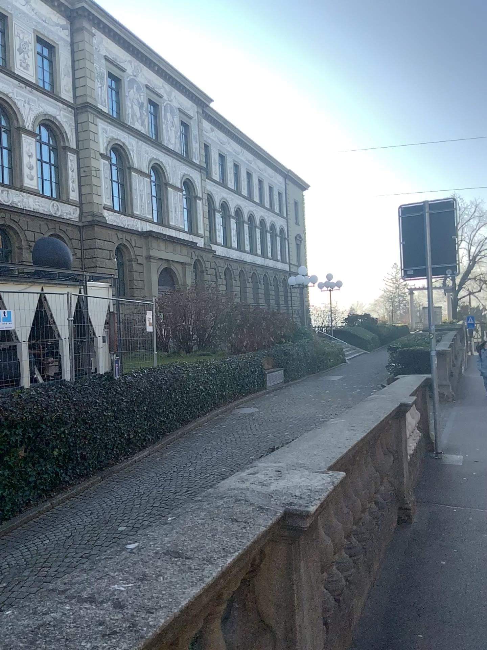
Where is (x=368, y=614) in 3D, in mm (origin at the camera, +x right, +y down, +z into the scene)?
(724, 1712, 3109)

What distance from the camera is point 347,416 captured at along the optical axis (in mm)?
3625

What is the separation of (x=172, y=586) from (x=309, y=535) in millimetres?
907

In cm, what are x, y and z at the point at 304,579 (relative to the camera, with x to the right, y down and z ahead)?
(23, 97, 200)

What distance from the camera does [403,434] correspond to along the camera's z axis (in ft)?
15.9

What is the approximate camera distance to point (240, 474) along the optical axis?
6.89ft

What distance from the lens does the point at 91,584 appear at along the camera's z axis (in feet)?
3.85

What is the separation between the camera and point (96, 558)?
1.32 meters

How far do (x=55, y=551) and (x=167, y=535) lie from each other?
0.97ft

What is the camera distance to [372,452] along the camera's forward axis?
405 cm

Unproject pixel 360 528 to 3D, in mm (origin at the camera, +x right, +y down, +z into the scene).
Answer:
(776, 1383, 3543)

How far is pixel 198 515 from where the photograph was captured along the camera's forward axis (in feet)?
5.38

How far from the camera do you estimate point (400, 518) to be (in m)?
4.66

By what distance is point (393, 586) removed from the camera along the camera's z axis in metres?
3.44
